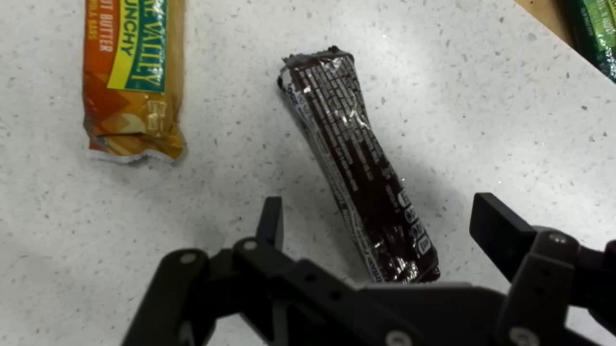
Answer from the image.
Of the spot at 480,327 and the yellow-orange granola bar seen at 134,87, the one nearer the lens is the spot at 480,327.
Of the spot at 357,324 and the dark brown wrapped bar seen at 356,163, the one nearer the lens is the spot at 357,324.
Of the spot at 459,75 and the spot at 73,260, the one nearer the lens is the spot at 459,75.
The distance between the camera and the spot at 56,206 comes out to 0.195 meters.
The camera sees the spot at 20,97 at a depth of 0.189 meters.
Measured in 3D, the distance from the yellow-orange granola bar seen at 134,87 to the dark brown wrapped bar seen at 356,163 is 0.105 meters.
